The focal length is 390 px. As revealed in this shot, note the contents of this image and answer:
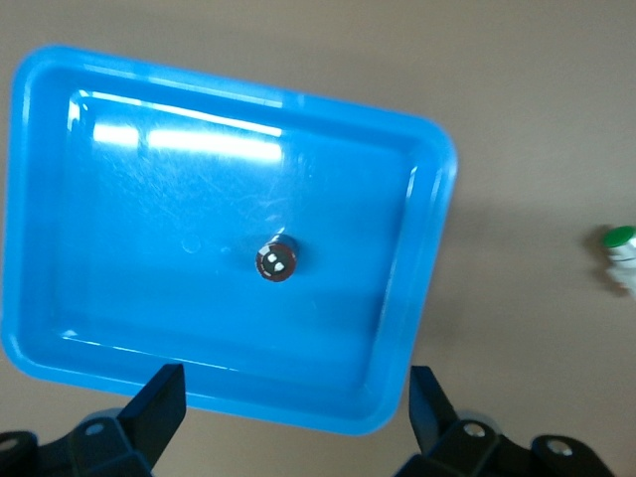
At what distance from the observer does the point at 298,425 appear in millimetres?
324

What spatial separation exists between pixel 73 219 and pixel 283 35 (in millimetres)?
232

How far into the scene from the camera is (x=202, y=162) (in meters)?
0.32

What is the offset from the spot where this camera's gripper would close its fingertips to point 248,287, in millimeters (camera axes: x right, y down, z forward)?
(-52, -23, 170)

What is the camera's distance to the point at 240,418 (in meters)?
0.36

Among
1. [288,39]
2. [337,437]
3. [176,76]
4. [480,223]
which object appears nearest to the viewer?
[176,76]

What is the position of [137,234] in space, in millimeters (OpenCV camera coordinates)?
(-156, -7, 326)

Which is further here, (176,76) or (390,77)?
(390,77)

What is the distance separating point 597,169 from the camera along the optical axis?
1.042ft

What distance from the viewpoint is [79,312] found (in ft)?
1.11

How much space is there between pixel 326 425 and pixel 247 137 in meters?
0.25

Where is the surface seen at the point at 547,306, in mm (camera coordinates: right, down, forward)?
(200, 56, 338)

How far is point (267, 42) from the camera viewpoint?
30.1 centimetres

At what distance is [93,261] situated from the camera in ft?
1.08

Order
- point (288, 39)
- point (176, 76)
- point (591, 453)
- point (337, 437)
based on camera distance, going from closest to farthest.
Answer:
point (591, 453), point (176, 76), point (288, 39), point (337, 437)

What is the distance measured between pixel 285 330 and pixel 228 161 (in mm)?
153

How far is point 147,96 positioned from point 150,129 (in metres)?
0.03

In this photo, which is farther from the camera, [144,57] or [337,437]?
[337,437]

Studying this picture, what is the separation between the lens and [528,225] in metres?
0.33

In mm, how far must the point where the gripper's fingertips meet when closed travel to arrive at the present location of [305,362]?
187

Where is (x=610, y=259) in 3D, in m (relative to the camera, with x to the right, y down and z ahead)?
(0.250, 0.015, 0.330)

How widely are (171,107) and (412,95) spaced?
7.64 inches

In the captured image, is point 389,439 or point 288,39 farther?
point 389,439

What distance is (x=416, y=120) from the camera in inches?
11.18

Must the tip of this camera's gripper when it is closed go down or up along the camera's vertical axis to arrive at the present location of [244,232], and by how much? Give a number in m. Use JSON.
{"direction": "up", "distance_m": 0.071}

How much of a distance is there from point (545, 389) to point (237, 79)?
14.93 inches

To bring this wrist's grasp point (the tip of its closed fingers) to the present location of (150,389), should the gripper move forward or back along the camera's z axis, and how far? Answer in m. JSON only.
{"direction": "back", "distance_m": 0.036}
